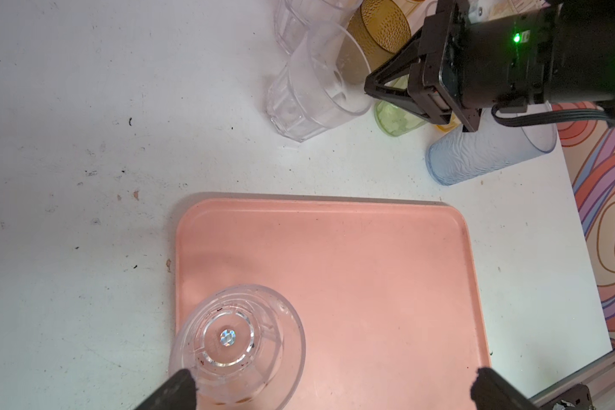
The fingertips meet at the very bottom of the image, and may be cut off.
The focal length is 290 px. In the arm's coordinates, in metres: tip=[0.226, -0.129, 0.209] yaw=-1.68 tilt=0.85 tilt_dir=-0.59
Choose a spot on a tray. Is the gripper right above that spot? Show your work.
Tray: at (370, 268)
Spot straight below the gripper: (229, 337)
Offset right in the image: about 0.156 m
Offset up in the image: about 0.066 m
Image right, in the arm's axes = (cos(yaw), sin(yaw)) = (cos(-1.68), sin(-1.68)) = (-0.109, -0.994)
Image up, in the arm's axes = (-sin(yaw), cos(yaw)) = (0.994, -0.109)
Move = offset right * image right + offset up * image up = 0.156 * (-0.109, -0.994) + 0.066 * (0.994, -0.109) = (0.049, -0.162) m
Target = tip + move = (0.226, -0.129) + (0.049, -0.162) = (0.275, -0.291) m
Distance to move = sqrt(0.049^2 + (-0.162)^2) = 0.169 m
Lined up (within 0.02 m)? 0.169 >= 0.02, so no
